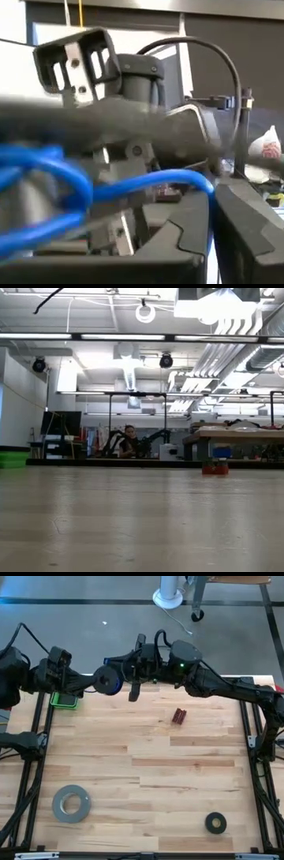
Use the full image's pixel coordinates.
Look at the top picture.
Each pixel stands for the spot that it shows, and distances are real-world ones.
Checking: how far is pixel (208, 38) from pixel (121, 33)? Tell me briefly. The distance is about 0.95 m.
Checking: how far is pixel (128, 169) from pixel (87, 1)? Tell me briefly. The distance is about 3.36 m.
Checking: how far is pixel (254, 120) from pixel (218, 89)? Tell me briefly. The distance is about 0.54 m.
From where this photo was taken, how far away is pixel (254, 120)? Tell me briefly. It's 3.09 m away.
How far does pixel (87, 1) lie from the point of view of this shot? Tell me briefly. Roughly 3.13 m from the viewpoint.
